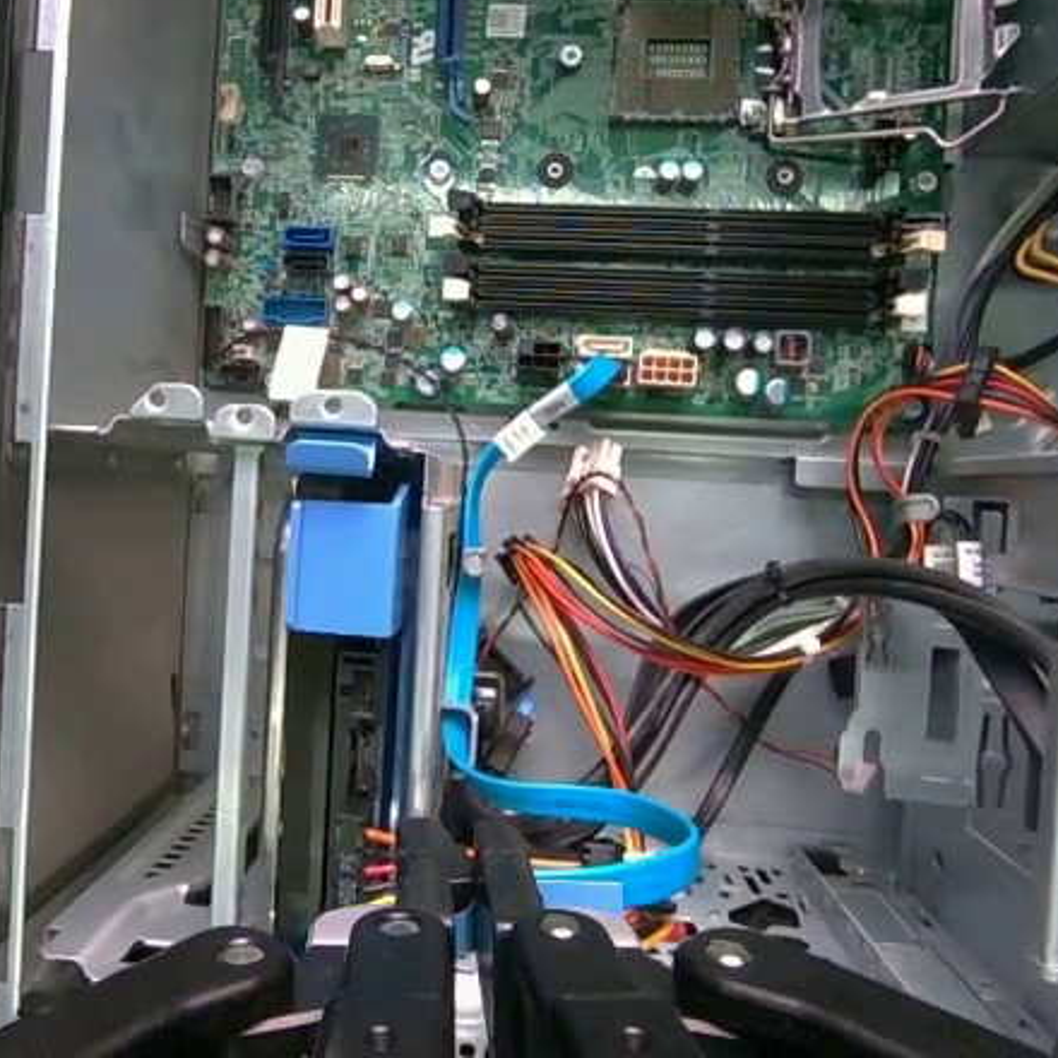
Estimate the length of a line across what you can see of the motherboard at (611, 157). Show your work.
Physical size ≈ 24.8 cm
Edge pixels: (214, 149), (945, 165)
Apparent size = √((945 - 214)² + (165 - 149)²) = 731 px
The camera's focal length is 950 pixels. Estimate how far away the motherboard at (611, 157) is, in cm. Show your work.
Distance from the camera = focal length · physical size / apparent size = 950 · 24.8 / 731 = 32.2 cm
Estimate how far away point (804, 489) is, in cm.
32.7
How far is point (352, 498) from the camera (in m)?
0.195
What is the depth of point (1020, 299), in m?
0.317
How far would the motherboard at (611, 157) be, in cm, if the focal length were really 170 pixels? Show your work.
Distance from the camera = focal length · physical size / apparent size = 170 · 24.8 / 731 = 5.8 cm
